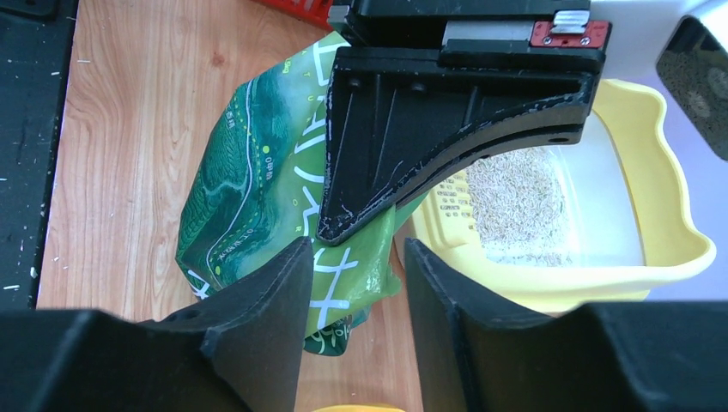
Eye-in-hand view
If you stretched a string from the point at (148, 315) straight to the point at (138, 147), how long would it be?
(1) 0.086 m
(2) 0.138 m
(2) 0.138 m
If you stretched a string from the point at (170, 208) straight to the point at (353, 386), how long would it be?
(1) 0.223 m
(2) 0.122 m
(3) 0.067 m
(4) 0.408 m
(1) 0.223 m
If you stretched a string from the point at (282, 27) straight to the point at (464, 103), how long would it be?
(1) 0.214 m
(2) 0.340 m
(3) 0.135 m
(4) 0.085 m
(2) 0.340 m
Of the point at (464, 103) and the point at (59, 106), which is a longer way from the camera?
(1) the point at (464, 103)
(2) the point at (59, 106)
(2) the point at (59, 106)
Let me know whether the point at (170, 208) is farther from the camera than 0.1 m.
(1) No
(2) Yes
(2) Yes
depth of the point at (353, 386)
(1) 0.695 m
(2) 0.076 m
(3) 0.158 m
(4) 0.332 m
(4) 0.332 m
